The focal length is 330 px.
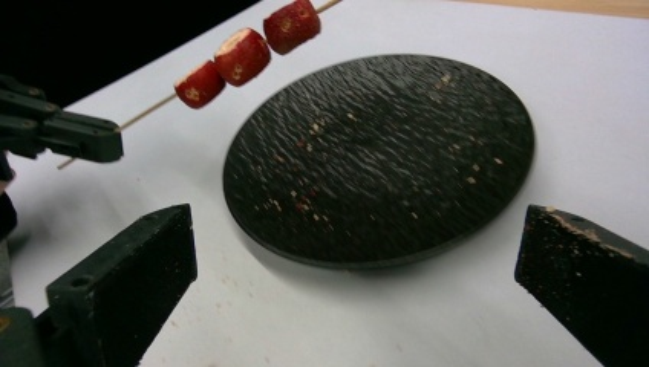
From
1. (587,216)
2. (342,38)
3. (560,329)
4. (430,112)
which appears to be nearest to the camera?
(560,329)

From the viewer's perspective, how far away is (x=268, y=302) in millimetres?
190

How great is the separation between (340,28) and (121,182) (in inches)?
11.93

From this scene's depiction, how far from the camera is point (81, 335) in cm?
5.7

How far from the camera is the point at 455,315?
6.36 inches

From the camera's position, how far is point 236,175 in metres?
0.24

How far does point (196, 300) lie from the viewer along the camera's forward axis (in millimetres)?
201

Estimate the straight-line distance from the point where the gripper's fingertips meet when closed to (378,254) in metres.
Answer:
0.07

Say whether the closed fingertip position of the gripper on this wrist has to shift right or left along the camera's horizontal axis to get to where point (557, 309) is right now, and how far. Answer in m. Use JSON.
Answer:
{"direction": "right", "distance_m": 0.045}

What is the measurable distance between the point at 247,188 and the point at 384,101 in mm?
130

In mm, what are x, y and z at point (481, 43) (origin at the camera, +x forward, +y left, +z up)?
(314, -150, 133)

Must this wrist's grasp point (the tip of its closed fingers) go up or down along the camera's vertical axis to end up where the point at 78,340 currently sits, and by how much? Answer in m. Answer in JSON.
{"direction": "down", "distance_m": 0.020}

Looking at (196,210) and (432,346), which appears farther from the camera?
(196,210)

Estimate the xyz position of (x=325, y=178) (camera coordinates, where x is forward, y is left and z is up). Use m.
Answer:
(0.232, -0.001, 0.004)

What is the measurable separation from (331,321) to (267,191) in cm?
9.7

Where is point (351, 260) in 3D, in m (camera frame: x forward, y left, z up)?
(0.170, -0.014, -0.040)

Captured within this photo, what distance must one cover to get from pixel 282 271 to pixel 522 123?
6.84 inches

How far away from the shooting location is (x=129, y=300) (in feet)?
0.21

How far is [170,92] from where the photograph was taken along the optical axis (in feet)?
1.33

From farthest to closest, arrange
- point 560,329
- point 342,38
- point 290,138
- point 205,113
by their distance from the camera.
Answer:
point 342,38 → point 205,113 → point 290,138 → point 560,329

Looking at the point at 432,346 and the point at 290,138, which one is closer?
the point at 432,346

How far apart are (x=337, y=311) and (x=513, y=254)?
9.8cm

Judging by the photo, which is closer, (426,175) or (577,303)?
(577,303)

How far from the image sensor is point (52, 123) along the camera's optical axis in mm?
215

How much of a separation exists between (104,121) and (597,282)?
10.66 inches

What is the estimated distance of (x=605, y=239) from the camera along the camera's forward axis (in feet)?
0.22

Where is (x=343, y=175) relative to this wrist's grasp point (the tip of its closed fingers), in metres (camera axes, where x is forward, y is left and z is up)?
(0.118, -0.005, 0.012)
